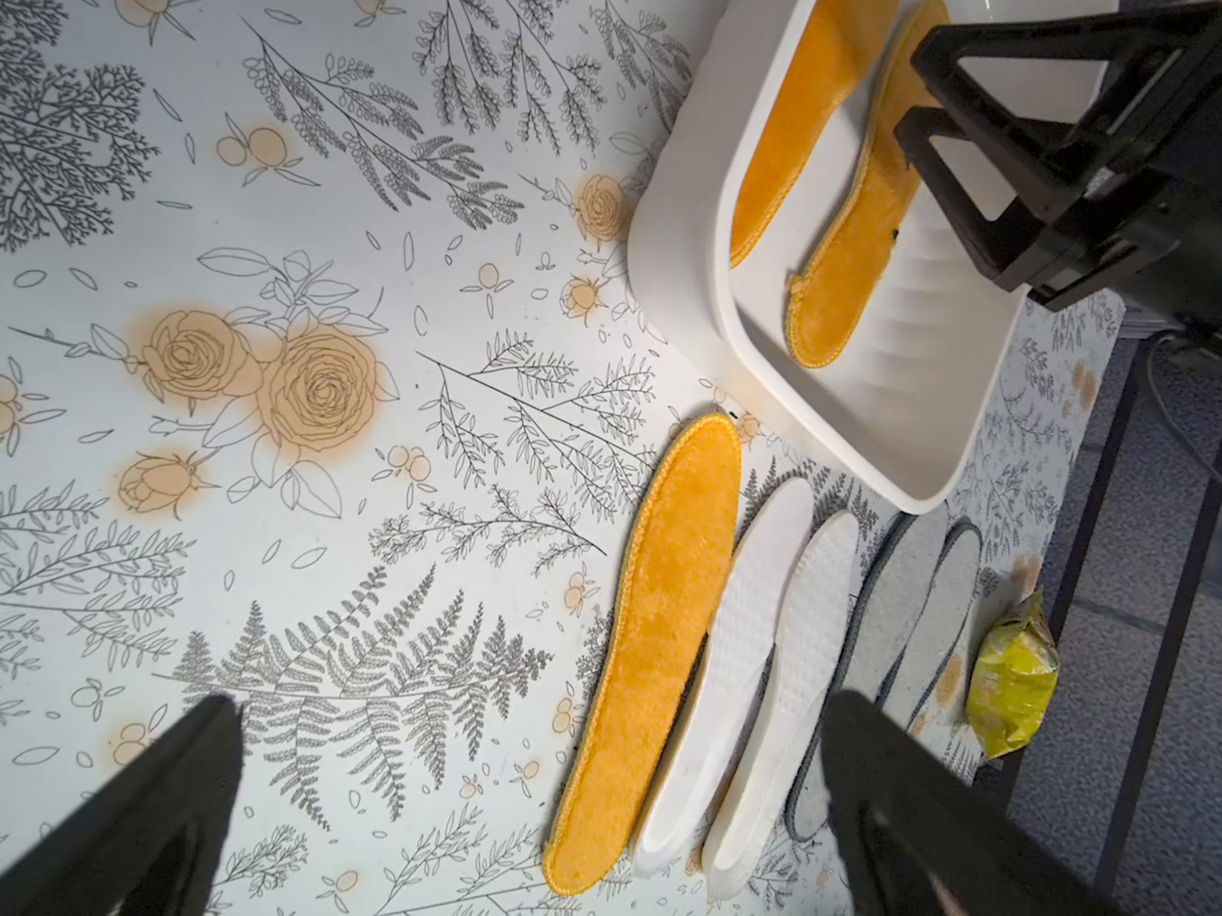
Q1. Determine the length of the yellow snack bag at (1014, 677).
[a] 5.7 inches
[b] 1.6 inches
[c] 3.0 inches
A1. [a]

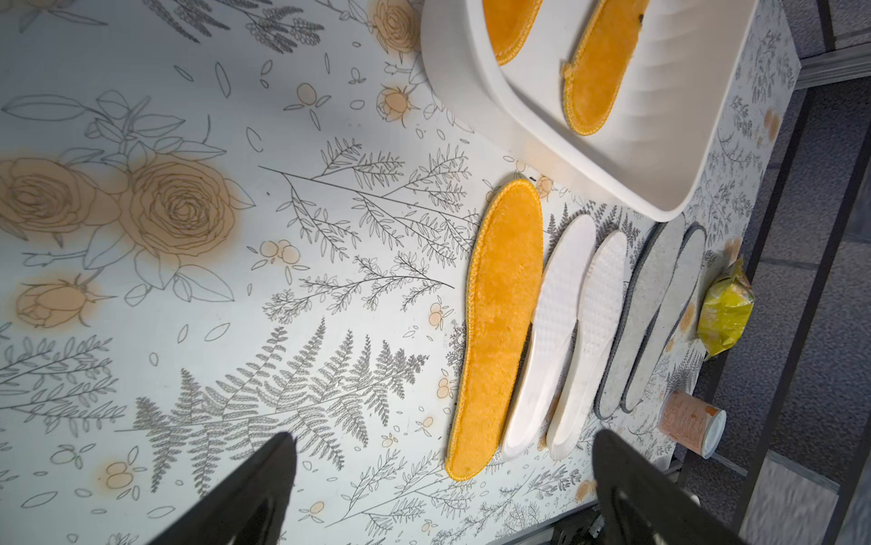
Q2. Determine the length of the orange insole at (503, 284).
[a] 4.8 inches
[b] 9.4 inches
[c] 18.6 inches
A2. [b]

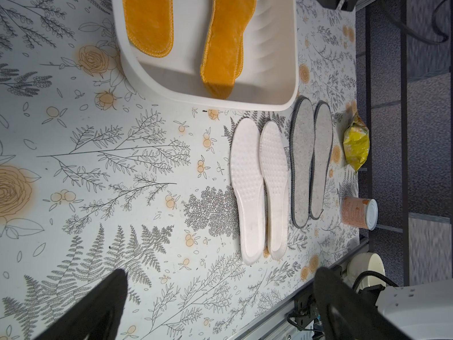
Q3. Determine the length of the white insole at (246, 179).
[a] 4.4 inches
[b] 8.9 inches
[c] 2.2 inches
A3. [b]

